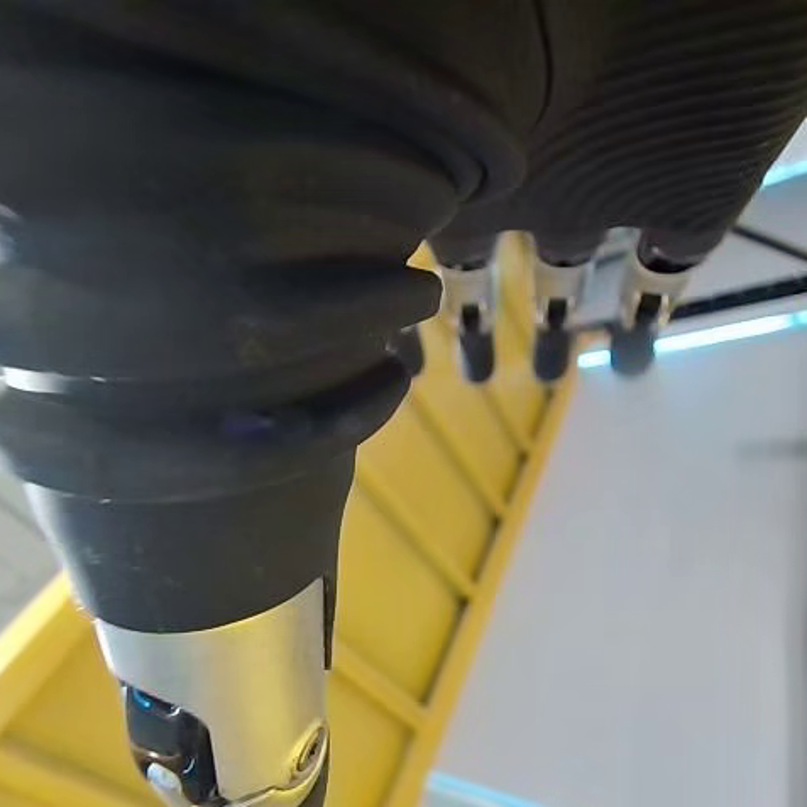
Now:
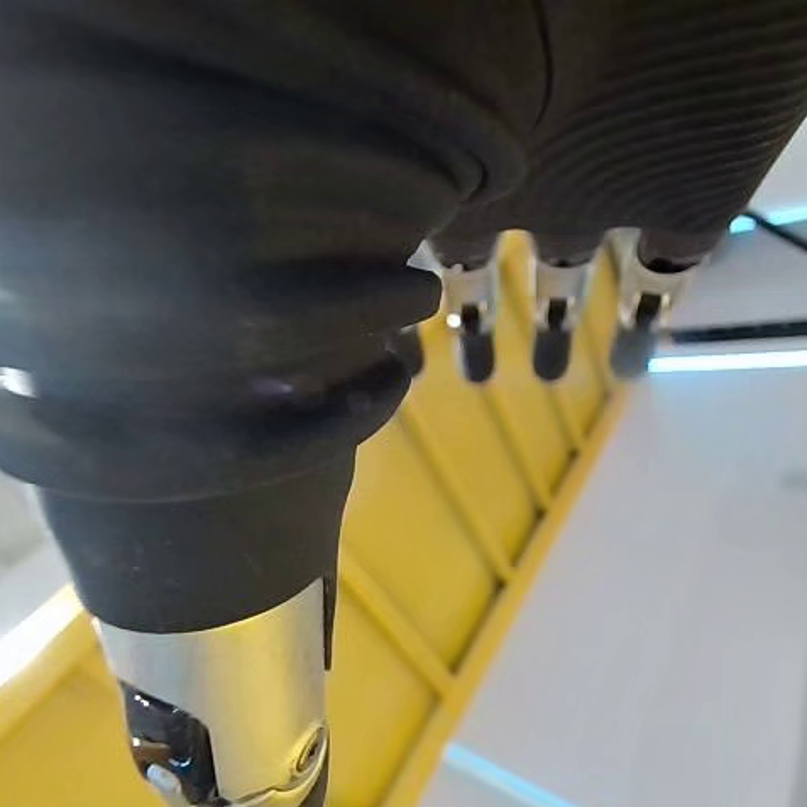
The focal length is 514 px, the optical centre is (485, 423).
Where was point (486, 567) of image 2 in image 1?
[446, 588]
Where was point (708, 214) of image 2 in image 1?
on the gripper
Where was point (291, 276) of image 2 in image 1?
on the gripper
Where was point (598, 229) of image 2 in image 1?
on the gripper
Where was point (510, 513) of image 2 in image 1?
[464, 528]
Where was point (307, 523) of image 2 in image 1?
on the gripper
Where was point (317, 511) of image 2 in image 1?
on the gripper
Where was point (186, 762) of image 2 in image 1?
on the gripper
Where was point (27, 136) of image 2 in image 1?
on the gripper
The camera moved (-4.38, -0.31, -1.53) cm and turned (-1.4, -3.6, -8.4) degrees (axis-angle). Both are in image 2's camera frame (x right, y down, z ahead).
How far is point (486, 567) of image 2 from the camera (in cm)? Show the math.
In image 1: (446, 588)
Lens distortion: small
Corrected for the turn = (446, 588) rotated by (1.4, 3.6, 8.4) degrees = (456, 569)
Disparity in x = 456 - 486 = -30 px
Pixels from centre = 456 - 485 = -29 px
Depth = (focal length × move right - pixels from centre × move ahead) / disparity = (514 × (-4.38) - (-29) × (-1.53)) / (-30) = (-2251.32 - 44.37) / (-30) = -2295.69 / (-30) = 76.5 cm
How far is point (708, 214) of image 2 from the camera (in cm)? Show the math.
In image 1: it moves with the camera, so can't triangulate
Depth by eye ≈ 7.6 cm
